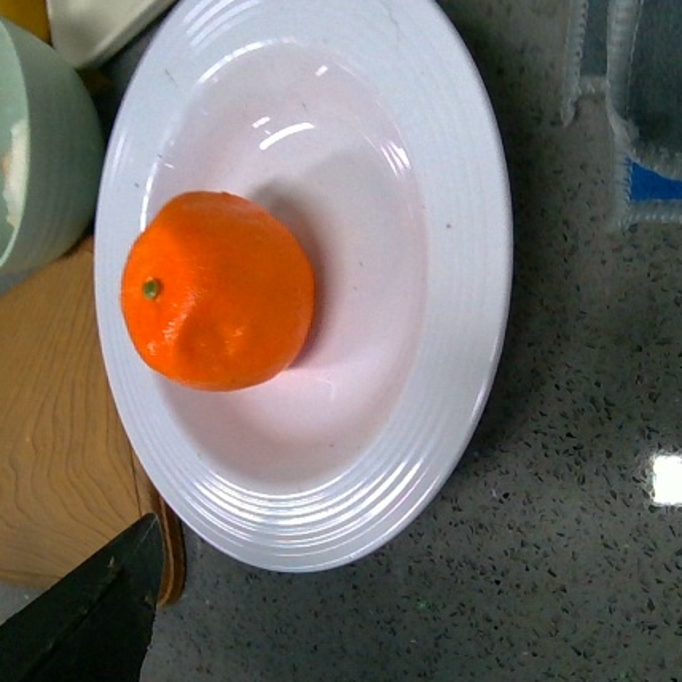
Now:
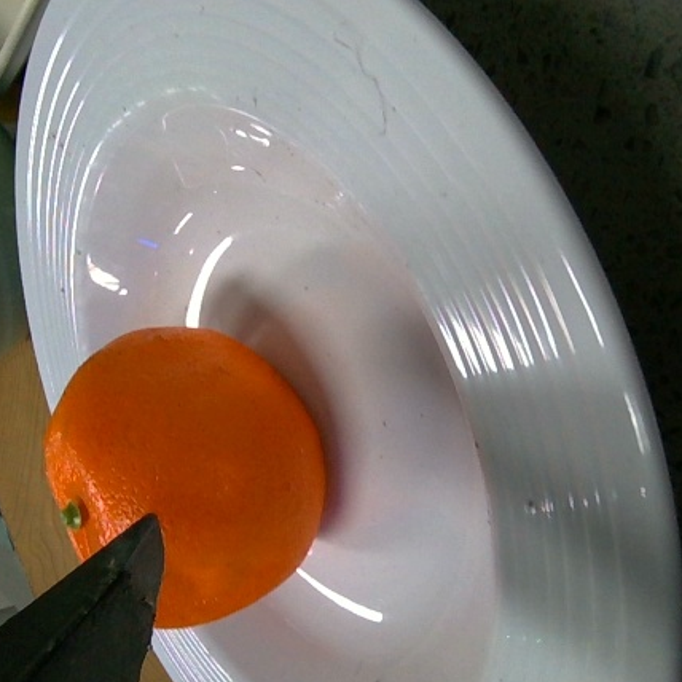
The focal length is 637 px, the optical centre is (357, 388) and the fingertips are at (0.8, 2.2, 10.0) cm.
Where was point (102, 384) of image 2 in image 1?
[188, 205]
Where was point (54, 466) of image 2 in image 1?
[143, 254]
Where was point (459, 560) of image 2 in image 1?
[399, 340]
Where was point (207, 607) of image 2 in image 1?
[229, 363]
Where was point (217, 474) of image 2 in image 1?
[254, 266]
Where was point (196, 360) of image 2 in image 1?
[245, 207]
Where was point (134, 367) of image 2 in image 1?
[207, 202]
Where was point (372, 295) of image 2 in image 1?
[367, 179]
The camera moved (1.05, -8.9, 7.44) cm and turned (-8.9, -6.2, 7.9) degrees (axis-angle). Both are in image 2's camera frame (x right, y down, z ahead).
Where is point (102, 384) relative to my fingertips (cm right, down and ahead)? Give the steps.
Same point in image 1: (188, 205)
Lens distortion: small
With the camera's turn undone = (188, 205) rotated by (8.9, 6.2, -7.9) degrees = (222, 120)
Disparity in y = 120 − 384 = -264 px
Pixels from centre = 120 − 388 = -268 px
Depth = (focal length × move down − pixels from centre × move ahead) / disparity = (637 × (-8.9) − (-268) × 7.44) / (-264) = (-5669.3 − (-1993.92)) / (-264) = -3675.38 / (-264) = 13.9 cm
Right of the camera = (x − centre x) × depth / focal length = (102 − 357) × 13.9 / 637 = -5.6 cm
Down from the camera = (y − centre y) × depth / focal length = (384 − 388) × 13.9 / 637 = -0.1 cm
From the fingertips = (right, down, depth) − fingertips = (-5.6, -0.1, 13.9) − (0.8, 2.2, 10.0) = (-6.4, -2.3, 3.9) cm
If I closed now, would that point be between the fingertips? no
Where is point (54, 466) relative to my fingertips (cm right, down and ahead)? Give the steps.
Same point in image 1: (143, 254)
Lens distortion: small
With the camera's turn undone = (143, 254) rotated by (8.9, 6.2, -7.9) degrees = (187, 180)
Disparity in y = 180 − 466 = -286 px
Pixels from centre = 180 − 388 = -208 px
Depth = (focal length × move down − pixels from centre × move ahead) / disparity = (637 × (-8.9) − (-208) × 7.44) / (-286) = (-5669.3 − (-1547.52)) / (-286) = -4121.78 / (-286) = 14.4 cm
Right of the camera = (x − centre x) × depth / focal length = (54 − 357) × 14.4 / 637 = -6.8 cm
Down from the camera = (y − centre y) × depth / focal length = (466 − 388) × 14.4 / 637 = 1.8 cm
From the fingertips = (right, down, depth) − fingertips = (-6.8, 1.8, 14.4) − (0.8, 2.2, 10.0) = (-7.6, -0.4, 4.4) cm
If I closed now, would that point be between the fingertips? no
